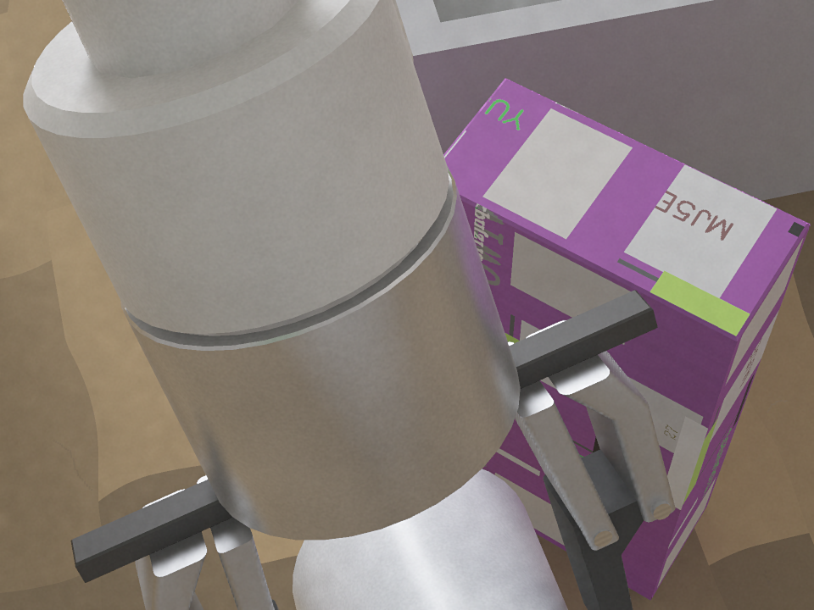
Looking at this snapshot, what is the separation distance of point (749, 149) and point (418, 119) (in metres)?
0.308

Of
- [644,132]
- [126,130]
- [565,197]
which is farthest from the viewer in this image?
[644,132]

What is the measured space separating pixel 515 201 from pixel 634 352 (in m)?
0.050

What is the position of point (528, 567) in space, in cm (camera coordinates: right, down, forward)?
(3.1, 6.7, 38.2)

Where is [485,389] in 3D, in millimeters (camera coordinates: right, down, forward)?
(15, 17, 298)

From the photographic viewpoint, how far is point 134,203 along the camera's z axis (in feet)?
0.838

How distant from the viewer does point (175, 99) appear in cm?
24.4

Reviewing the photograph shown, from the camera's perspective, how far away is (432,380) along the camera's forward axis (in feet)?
0.933

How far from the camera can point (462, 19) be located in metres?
0.476

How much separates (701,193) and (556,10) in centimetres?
12.1

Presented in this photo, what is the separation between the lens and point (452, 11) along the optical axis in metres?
0.636

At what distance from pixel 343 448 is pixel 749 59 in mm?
282

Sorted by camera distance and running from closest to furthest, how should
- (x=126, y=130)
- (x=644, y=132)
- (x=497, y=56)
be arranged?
(x=126, y=130), (x=497, y=56), (x=644, y=132)

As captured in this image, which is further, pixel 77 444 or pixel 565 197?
pixel 77 444

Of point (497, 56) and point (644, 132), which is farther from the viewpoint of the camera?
point (644, 132)

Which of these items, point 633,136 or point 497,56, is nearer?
point 497,56

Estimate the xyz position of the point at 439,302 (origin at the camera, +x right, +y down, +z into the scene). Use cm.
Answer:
(0.6, 0.0, 28.1)

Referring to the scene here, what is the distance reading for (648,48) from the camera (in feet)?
1.613

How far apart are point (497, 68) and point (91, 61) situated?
0.233 meters

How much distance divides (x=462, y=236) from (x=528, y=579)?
0.401ft

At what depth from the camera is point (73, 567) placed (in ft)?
1.663

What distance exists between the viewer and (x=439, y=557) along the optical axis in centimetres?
37.6

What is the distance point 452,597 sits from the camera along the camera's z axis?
1.199 feet
